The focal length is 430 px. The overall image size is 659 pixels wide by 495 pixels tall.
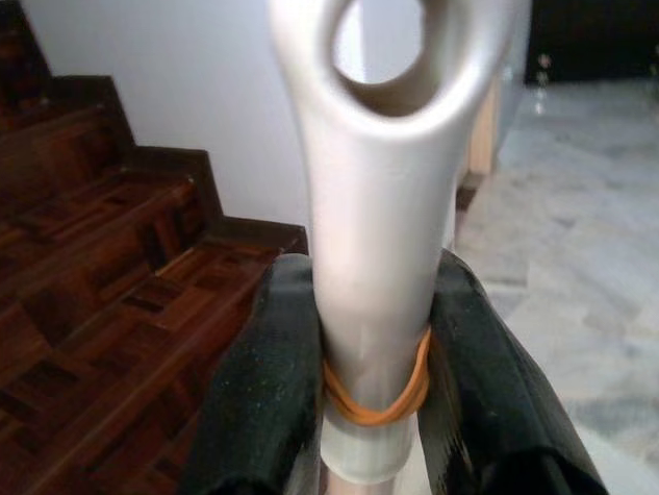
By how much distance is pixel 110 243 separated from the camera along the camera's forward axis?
2.764 feet

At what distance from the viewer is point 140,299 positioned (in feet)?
2.853

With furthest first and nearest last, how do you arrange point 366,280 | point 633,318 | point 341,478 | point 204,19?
1. point 633,318
2. point 204,19
3. point 341,478
4. point 366,280

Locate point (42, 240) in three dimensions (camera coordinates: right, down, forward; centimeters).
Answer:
(-55.0, -1.4, 82.1)

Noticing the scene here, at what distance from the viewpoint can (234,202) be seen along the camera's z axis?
966 mm

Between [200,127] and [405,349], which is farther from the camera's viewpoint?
[200,127]

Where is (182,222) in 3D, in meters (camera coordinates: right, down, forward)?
(-0.334, -0.058, 0.977)

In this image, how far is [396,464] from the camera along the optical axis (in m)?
0.100

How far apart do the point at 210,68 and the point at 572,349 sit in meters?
1.034

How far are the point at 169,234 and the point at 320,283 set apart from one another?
952 mm

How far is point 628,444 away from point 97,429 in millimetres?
967

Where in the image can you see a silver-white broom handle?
(377,205)

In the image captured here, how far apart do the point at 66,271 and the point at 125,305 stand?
12.6cm

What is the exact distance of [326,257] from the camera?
65 mm

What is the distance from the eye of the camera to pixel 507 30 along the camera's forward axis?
7.6 centimetres

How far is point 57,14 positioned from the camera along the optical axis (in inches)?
35.62

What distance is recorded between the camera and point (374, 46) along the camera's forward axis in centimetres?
69.6

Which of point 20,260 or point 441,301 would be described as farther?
point 20,260
